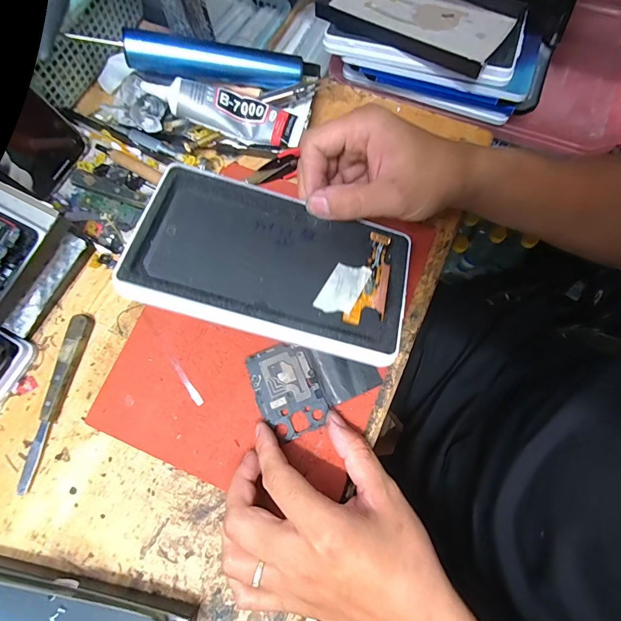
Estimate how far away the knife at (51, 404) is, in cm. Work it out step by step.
Edges: (85, 314), (17, 494)
Actual span across the view ≈ 15.0 cm
Span in the image = √((85 − 17)² + (494 − 314)²) = 192 px
Focal length ≈ 360 px
Distance from the camera = focal length × actual span ÷ span in the image = 360 × 15.0 ÷ 192 = 28.1 cm
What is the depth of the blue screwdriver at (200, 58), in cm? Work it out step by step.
Edges: (68, 37), (303, 76)
Actual span across the view ≈ 21.5 cm
Span in the image = √((303 − 68)² + (76 − 37)²) = 238 px
Distance from the camera = focal length × actual span ÷ span in the image = 360 × 21.5 ÷ 238 = 32.5 cm
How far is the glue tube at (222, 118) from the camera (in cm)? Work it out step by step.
Edges: (141, 80), (299, 141)
Actual span across the view ≈ 15.1 cm
Span in the image = √((299 − 141)² + (141 − 80)²) = 169 px
Distance from the camera = focal length × actual span ÷ span in the image = 360 × 15.1 ÷ 169 = 32.2 cm
